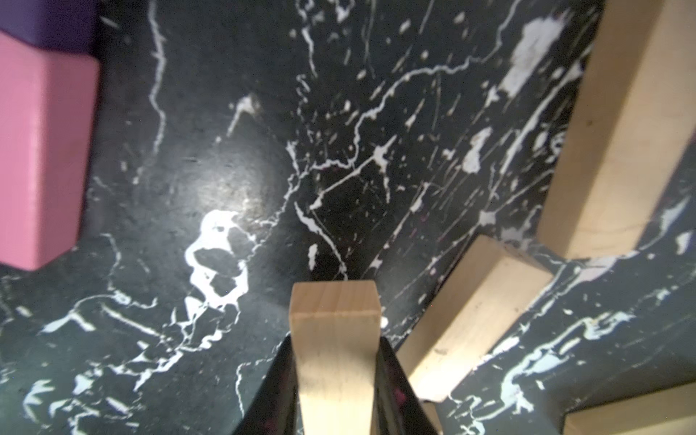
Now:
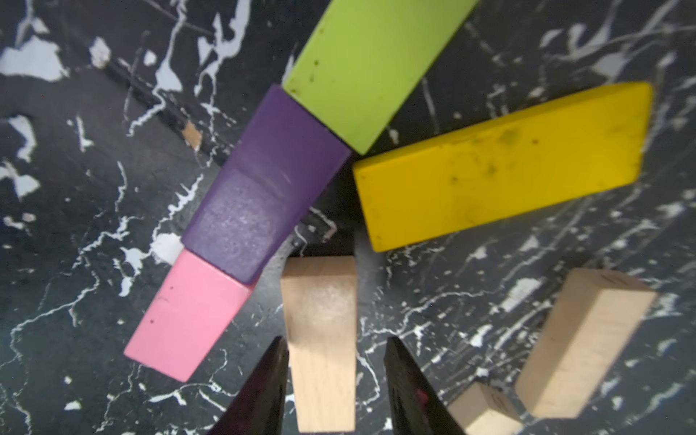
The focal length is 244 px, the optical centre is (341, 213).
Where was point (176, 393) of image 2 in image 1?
[74, 314]
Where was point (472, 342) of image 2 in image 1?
[465, 163]
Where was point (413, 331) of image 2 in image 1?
[372, 156]
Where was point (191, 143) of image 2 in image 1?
out of view
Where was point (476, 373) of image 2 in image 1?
[479, 220]
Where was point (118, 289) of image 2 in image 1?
out of view
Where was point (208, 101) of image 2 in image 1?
out of view
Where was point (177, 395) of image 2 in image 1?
[77, 318]
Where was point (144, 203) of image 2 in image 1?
out of view
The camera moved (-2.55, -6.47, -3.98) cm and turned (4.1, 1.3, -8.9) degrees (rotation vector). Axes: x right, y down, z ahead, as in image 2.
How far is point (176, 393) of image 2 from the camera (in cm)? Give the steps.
Match in image 1: (74, 314)
Lens distortion: small, but non-square pixels can throw off triangulation
Depth by eye ≈ 13.3 cm
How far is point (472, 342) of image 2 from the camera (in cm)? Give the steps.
Match in image 1: (465, 163)
Lens distortion: small, but non-square pixels can throw off triangulation
Depth by eye ≈ 12.4 cm
